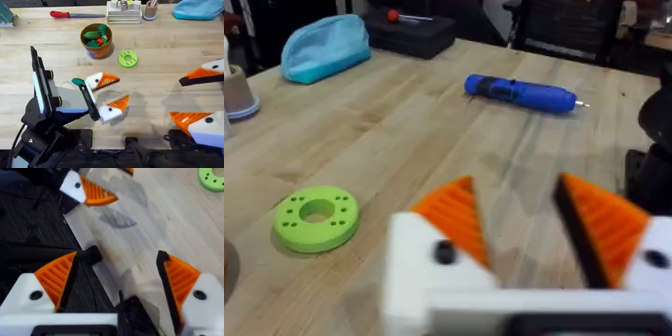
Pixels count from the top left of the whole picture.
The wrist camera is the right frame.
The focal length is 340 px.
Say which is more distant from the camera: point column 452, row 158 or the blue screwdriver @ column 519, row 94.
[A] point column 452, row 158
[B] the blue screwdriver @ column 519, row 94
[B]
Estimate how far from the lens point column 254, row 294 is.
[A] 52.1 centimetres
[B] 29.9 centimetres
[B]
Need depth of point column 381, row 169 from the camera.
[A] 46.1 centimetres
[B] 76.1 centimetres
[A]
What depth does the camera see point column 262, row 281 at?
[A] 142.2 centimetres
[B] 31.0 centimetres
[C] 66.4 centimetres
[B]
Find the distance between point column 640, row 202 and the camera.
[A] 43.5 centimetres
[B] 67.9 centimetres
[A]
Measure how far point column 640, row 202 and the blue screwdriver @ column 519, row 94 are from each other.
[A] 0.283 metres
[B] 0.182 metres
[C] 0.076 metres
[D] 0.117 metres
[A]
